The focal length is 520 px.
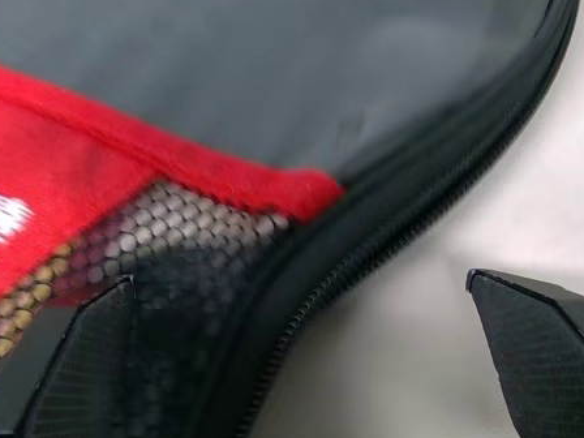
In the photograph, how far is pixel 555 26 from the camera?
131mm

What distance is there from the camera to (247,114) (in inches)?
4.91

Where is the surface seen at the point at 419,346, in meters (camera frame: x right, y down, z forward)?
(0.026, 0.027, 0.109)

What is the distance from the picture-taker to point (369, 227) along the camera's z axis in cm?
11.1

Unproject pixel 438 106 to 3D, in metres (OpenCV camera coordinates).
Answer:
(0.033, -0.025, 0.121)

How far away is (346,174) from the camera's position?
11.3cm

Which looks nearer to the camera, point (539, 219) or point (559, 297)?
point (559, 297)

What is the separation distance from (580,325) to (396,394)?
41 millimetres

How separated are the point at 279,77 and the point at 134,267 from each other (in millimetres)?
59

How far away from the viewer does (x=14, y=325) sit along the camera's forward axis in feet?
0.334

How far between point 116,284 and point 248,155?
46mm

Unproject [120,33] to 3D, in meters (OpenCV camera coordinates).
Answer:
(-0.049, -0.053, 0.145)

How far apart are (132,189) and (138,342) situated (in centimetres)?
3.7

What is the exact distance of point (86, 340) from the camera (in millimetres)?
72

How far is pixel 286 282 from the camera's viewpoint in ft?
0.339

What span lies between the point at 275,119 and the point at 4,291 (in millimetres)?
72

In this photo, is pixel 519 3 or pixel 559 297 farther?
pixel 519 3

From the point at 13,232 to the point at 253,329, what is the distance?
0.060 m

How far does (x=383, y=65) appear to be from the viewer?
127 mm

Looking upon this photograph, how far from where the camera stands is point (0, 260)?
0.109 m

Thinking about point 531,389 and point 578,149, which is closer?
point 531,389
